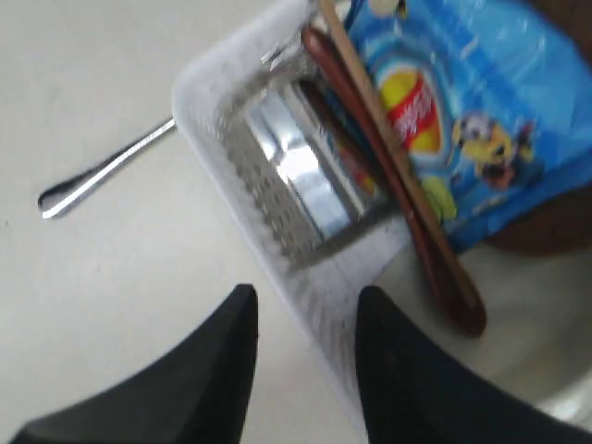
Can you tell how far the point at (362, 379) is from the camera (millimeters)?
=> 108 mm.
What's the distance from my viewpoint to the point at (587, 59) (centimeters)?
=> 15.9 cm.
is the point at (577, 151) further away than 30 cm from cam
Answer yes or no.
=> No.
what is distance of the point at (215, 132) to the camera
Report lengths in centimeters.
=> 23.3 cm.
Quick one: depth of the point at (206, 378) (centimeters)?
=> 7.1 cm.
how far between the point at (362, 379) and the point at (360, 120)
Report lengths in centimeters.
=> 14.5 cm.
